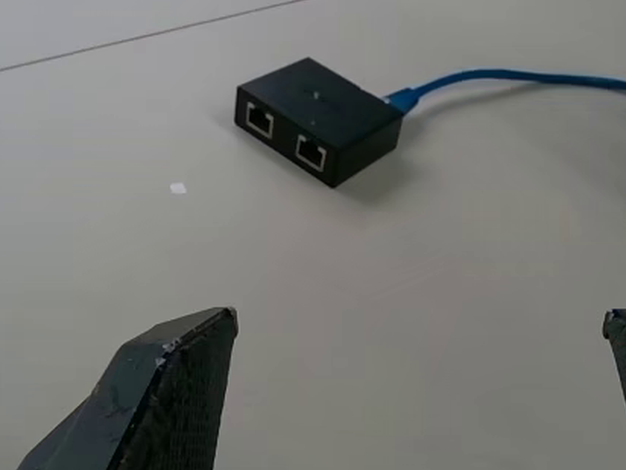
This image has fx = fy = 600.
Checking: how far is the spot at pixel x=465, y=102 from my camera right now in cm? 28.9
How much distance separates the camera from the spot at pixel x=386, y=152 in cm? 25.2
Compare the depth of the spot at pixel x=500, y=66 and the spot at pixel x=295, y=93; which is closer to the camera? spot at pixel x=295, y=93
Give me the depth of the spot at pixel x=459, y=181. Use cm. 24.6
